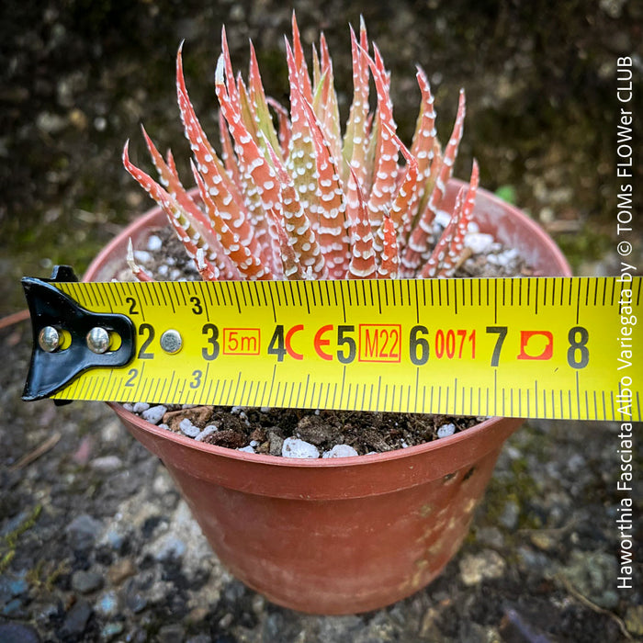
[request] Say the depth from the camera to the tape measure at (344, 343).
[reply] About 13.0 centimeters
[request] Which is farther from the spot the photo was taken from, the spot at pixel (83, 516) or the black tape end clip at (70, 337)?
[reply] The spot at pixel (83, 516)
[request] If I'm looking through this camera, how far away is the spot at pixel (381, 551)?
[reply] About 15.0 centimeters
